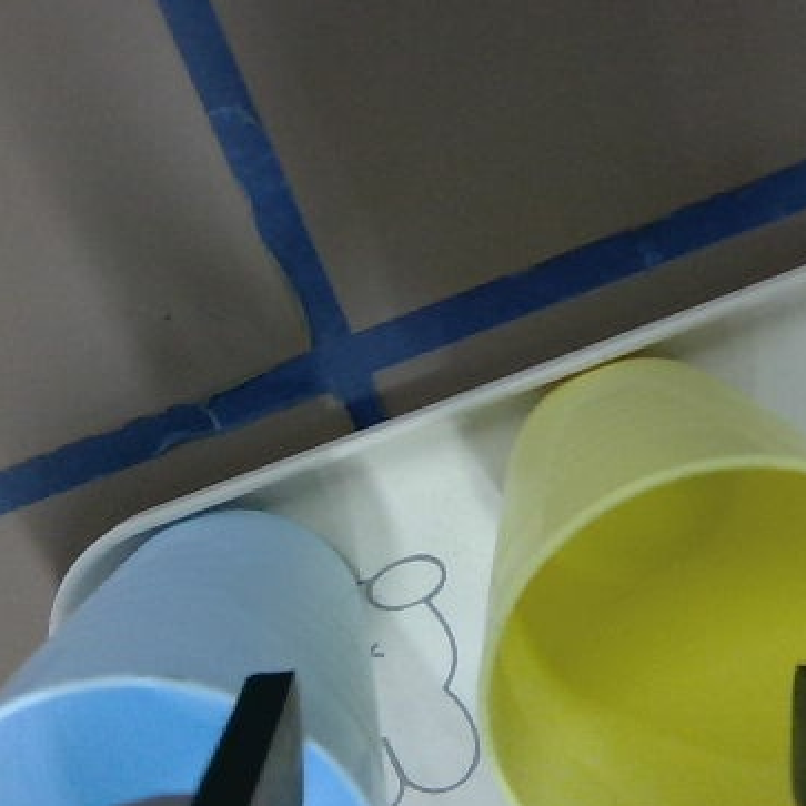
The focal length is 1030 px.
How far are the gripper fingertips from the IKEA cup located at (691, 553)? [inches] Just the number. 3.1
